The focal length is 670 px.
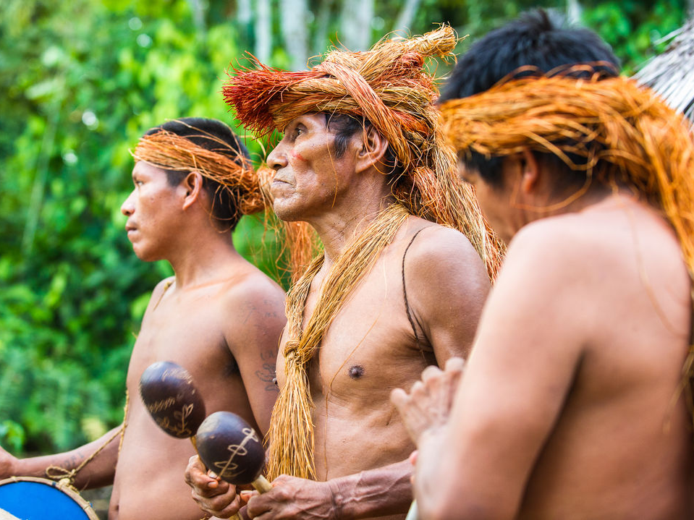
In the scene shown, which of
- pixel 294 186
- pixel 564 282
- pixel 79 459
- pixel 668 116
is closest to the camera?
pixel 564 282

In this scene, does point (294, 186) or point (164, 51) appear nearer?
point (294, 186)

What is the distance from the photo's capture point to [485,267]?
2016 mm

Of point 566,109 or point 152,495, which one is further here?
point 152,495

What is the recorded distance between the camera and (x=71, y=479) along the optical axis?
285 centimetres

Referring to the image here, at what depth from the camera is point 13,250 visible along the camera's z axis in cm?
744

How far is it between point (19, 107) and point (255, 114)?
856 cm

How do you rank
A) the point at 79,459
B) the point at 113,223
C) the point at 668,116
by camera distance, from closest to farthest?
1. the point at 668,116
2. the point at 79,459
3. the point at 113,223

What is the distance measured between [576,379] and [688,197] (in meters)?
0.46

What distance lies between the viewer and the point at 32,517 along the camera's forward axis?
240cm

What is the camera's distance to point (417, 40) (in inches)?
96.8

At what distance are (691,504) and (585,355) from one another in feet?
1.38

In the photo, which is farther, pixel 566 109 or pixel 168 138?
pixel 168 138

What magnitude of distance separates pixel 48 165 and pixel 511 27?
6255mm

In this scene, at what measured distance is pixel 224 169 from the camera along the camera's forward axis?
301 cm

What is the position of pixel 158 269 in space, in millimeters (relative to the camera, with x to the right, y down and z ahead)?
(-1725, 86, 6068)

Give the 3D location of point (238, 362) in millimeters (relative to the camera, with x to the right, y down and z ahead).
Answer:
(-417, 395, 2559)

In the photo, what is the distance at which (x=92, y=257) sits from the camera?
22.0ft

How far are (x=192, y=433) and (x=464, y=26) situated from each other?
9036mm

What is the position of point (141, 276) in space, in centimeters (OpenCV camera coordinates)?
(-199, 16, 643)

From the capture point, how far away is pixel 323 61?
2.38 m

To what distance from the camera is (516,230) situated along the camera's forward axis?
151 centimetres

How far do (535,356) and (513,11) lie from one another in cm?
795
